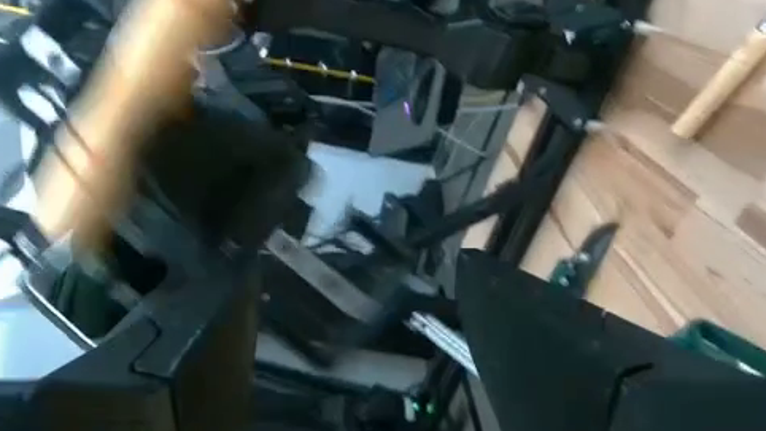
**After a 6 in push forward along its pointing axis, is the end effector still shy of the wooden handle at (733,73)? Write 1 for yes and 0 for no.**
1

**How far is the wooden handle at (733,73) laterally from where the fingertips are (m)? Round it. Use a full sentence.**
With respect to the gripper tips, the lateral displacement of the wooden handle at (733,73) is 0.30 m right.

